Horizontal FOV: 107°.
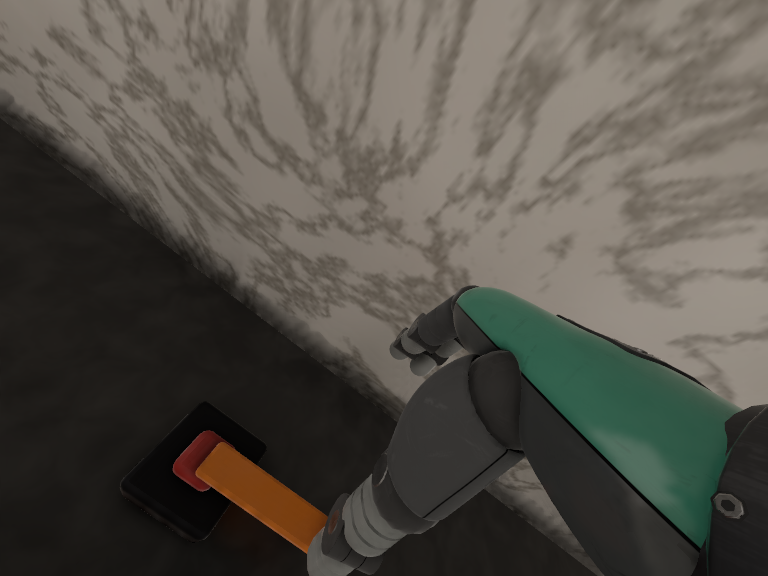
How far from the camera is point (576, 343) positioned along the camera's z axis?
80 millimetres

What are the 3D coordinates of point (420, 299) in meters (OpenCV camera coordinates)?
(0.052, 0.016, 0.406)

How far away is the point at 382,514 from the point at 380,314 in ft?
1.131

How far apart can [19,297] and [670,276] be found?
696mm

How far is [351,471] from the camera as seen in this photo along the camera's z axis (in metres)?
0.396

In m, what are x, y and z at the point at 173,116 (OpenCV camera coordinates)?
(-0.289, -0.236, 0.389)

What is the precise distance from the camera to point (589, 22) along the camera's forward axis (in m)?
0.215

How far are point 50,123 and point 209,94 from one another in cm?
37.5

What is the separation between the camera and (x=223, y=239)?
1.588ft

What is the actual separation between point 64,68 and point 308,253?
17.26 inches

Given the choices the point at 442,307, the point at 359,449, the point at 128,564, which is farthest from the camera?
the point at 359,449

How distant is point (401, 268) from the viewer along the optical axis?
1.278 ft

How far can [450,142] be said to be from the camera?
28.9cm

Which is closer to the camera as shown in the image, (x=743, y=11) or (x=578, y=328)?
(x=578, y=328)

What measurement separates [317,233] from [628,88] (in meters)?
0.352

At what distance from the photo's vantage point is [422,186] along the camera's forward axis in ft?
1.057

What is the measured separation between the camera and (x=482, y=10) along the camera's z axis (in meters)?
0.232

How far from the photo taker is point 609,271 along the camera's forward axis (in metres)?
0.301

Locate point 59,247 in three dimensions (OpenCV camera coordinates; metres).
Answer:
(-0.420, -0.052, 0.367)

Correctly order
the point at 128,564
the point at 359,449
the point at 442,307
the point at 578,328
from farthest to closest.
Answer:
the point at 359,449 → the point at 128,564 → the point at 442,307 → the point at 578,328

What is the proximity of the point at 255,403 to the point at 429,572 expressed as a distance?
0.320 meters

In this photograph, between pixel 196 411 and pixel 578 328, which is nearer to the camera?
pixel 578 328
